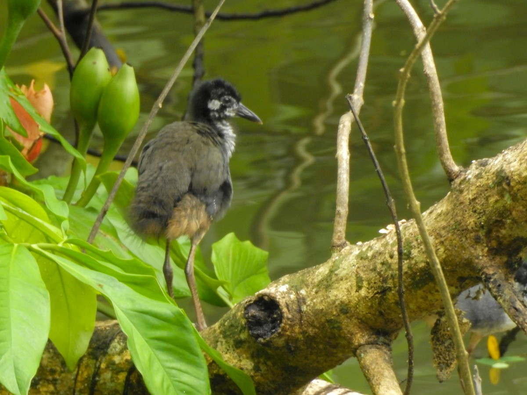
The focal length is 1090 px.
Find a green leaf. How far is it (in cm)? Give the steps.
Pixel: (37, 116)
Opposite edges: (0, 71), (85, 166)
Size in the image = sqrt((85 - 0)**2 + (166 - 71)**2) = 127 px
True size ~ 9.1 cm
Depth = focal length * true size / size in the image = 1090 * 9.1 / 127 = 78.1 cm
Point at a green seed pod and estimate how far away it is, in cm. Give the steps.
Pixel: (113, 122)
Opposite edges: (83, 206), (131, 66)
Size in the image = sqrt((131 - 83)**2 + (206 - 66)**2) = 148 px
True size ~ 10.5 cm
Depth = focal length * true size / size in the image = 1090 * 10.5 / 148 = 77.3 cm
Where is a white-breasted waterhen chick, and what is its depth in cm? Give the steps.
Pixel: (189, 175)
Opposite edges: (170, 295), (218, 78)
Size in the image = sqrt((218 - 170)**2 + (295 - 78)**2) = 222 px
True size ~ 18.0 cm
Depth = focal length * true size / size in the image = 1090 * 18.0 / 222 = 88.4 cm
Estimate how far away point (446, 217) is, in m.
0.61
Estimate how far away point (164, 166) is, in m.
0.87
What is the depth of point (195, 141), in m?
0.90
